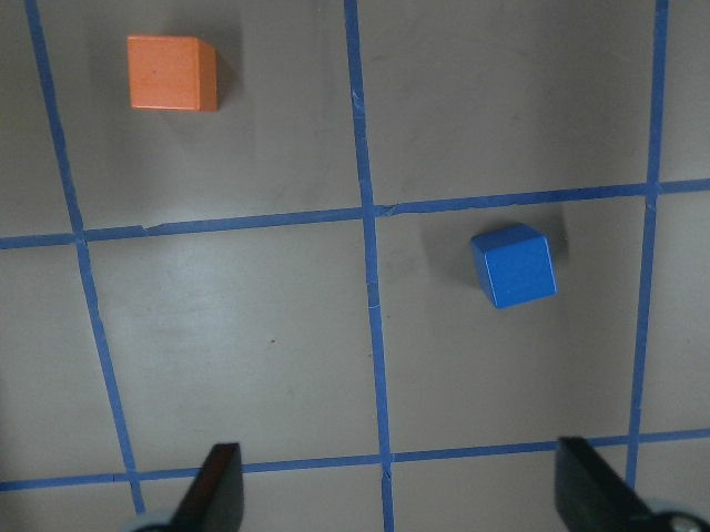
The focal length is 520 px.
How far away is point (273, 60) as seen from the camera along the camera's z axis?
402 millimetres

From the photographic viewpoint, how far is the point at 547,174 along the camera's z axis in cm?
42.7

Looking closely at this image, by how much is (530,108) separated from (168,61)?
27.6cm

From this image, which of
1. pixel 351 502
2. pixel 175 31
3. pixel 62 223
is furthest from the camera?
pixel 351 502

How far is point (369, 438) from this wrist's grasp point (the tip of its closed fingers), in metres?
0.348

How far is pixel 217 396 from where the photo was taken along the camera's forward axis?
1.569ft

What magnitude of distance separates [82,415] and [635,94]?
55.8 centimetres

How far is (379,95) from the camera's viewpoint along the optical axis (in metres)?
0.410

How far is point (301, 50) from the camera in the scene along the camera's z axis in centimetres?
40.1

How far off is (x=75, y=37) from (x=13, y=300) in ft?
0.759

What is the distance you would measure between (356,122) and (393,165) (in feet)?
0.150

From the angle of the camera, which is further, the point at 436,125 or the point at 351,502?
the point at 351,502

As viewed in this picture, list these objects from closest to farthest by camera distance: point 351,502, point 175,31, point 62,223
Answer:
point 175,31, point 62,223, point 351,502

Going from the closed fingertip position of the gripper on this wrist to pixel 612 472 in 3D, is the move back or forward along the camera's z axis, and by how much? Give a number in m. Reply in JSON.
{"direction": "back", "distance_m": 0.038}

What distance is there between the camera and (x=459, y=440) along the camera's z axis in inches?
19.40

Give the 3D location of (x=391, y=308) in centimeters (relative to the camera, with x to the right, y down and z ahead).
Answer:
(3.0, 3.8, 45.7)

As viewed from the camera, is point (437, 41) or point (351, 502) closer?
point (437, 41)

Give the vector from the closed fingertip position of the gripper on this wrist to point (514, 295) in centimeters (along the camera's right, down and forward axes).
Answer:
(11.0, -3.5, 24.1)

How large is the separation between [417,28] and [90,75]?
0.848 feet

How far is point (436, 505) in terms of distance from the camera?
51.2 cm

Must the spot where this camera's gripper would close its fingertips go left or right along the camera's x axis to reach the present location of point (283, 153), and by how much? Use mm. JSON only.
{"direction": "left", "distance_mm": 72}

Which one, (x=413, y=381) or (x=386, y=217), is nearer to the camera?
(x=386, y=217)

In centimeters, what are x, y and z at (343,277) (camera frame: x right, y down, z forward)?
(-1.2, 1.0, 44.9)

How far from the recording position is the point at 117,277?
0.448 meters

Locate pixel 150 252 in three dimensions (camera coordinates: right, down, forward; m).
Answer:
(-0.177, -0.012, 0.442)

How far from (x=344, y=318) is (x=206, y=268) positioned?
12.7cm

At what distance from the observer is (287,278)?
449mm
